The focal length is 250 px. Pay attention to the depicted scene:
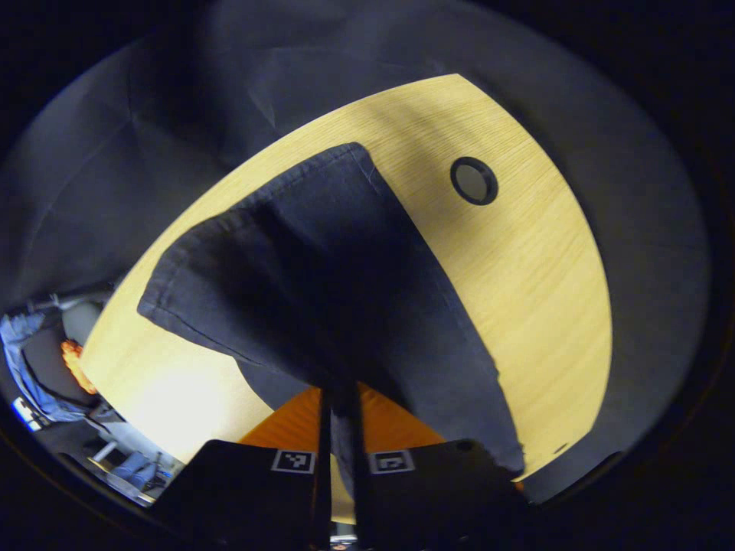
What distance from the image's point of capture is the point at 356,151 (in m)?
0.214

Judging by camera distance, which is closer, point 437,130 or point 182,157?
point 437,130

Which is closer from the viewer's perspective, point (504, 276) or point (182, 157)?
point (504, 276)

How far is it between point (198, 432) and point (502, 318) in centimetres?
46.0

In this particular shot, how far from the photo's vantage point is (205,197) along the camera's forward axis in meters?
0.206

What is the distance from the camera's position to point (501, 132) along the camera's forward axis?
0.817ft

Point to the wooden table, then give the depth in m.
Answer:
(524,291), 0.268 m

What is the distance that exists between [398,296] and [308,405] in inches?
6.05

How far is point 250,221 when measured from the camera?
20.2 centimetres

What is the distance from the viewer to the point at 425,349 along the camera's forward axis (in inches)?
9.54

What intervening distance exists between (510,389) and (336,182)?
383 millimetres

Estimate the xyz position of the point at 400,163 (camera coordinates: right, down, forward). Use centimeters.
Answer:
(3.7, -13.4, 23.3)

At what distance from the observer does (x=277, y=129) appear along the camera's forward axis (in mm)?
545

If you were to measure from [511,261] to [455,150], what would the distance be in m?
0.161

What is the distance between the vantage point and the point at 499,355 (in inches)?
10.68

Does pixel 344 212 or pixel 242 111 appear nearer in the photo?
pixel 344 212

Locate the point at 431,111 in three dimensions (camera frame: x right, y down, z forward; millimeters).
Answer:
(87, -231, 233)

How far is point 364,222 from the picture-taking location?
0.225 metres
